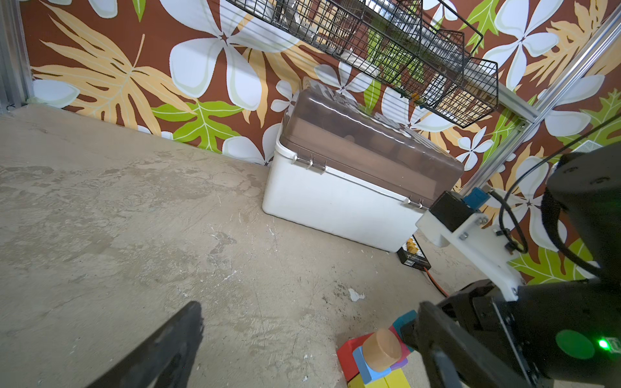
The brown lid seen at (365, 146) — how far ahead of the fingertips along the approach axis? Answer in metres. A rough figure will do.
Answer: About 0.28 metres, forward only.
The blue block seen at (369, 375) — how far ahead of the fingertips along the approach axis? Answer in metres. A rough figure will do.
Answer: About 0.06 metres, forward only.
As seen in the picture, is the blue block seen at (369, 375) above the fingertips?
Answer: No.
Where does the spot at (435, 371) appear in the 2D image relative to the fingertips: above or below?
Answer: The spot at (435, 371) appears below the fingertips in the 2D image.
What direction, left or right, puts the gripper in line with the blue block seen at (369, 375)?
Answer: That's right.
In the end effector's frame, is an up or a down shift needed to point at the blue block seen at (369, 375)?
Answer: Go down.
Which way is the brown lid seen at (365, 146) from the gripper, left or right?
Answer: Right.
